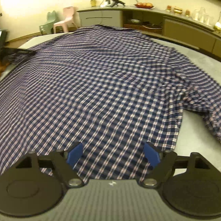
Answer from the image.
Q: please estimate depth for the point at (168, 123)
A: 0.179 meters
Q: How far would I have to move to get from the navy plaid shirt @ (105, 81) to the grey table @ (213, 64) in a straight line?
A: 0.369 meters
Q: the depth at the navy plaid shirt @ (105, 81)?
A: 0.242 meters
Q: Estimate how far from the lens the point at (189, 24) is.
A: 0.879 meters
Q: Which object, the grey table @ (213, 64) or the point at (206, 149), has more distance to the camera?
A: The grey table @ (213, 64)
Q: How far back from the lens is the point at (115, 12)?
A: 1.142 meters
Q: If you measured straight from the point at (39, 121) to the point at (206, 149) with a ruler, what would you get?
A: 0.288 meters
